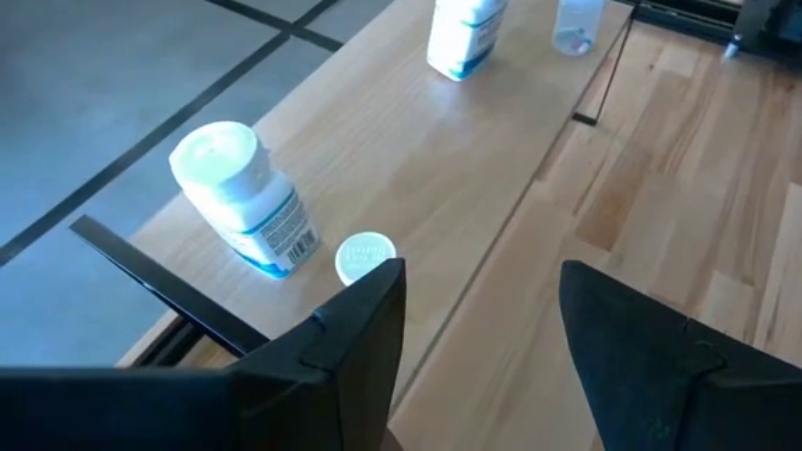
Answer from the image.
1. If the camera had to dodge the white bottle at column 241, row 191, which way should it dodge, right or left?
Right
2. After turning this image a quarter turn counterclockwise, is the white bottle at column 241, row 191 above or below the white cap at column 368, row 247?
Below
